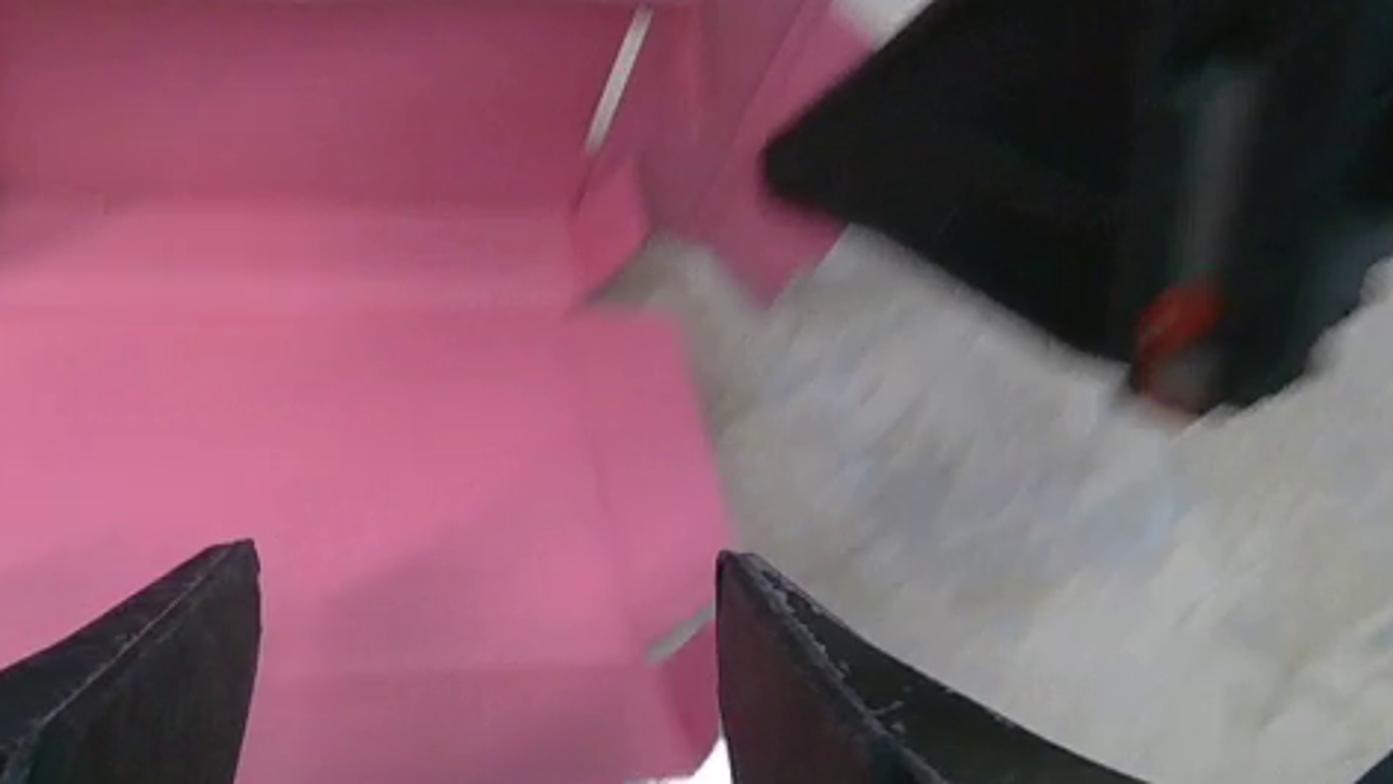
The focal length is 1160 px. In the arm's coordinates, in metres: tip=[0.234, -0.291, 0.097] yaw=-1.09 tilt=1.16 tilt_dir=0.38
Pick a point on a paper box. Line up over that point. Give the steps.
Paper box: pixel (270, 181)
Spot straight below the gripper: (415, 635)
Error right in the picture ≈ -0.032 m
Error up in the picture ≈ 0.088 m
Picture right, in the arm's axes = (cos(yaw), sin(yaw)) = (cos(-1.09), sin(-1.09)) = (0.462, -0.887)
Picture up, in the arm's axes = (-sin(yaw), cos(yaw)) = (0.887, 0.462)
Move = error right · picture right + error up · picture up = -0.032 · (0.462, -0.887) + 0.088 · (0.887, 0.462) = (0.063, 0.069) m
New position = tip + move = (0.234, -0.291) + (0.063, 0.069) = (0.297, -0.222) m
Length of the move = √(0.063² + 0.069²) = 0.093 m
Lined up already (within 0.02 m)? 0.093 ≥ 0.02, so no
